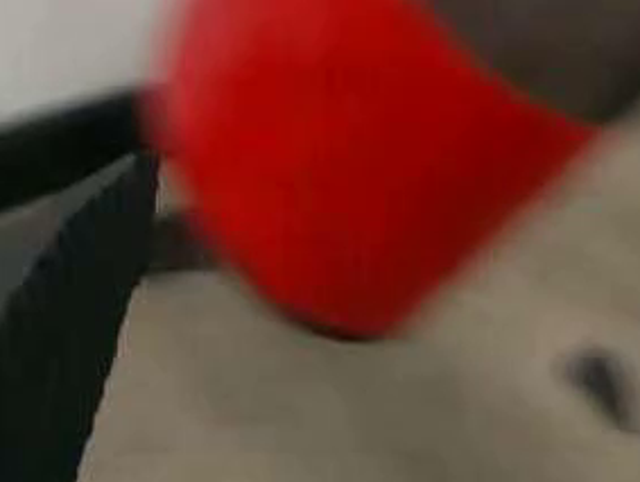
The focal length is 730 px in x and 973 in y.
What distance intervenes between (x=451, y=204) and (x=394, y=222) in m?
0.022

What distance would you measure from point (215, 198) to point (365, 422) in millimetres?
198

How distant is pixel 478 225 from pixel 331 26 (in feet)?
0.272

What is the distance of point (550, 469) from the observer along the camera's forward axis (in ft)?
1.485

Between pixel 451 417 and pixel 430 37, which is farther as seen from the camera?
pixel 451 417

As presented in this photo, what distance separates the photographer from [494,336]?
0.515 metres

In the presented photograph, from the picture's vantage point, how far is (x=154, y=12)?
1.721ft

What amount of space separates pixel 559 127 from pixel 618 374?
12.69 inches

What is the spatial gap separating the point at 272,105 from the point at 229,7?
0.030 meters

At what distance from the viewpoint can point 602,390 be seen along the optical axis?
0.494m

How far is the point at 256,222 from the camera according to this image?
0.296 metres

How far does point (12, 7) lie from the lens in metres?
0.459

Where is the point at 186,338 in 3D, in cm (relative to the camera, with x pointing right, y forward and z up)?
(-8.3, 48.0, -4.6)

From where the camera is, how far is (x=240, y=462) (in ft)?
1.422

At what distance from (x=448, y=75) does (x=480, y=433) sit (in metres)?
0.285

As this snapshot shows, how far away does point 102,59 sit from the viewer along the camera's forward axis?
0.517 metres

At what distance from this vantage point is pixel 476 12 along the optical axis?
8.04 inches

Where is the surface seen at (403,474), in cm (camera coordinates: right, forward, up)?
(5.2, 44.3, -10.5)

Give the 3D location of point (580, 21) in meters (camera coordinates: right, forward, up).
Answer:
(0.073, 0.195, 0.045)
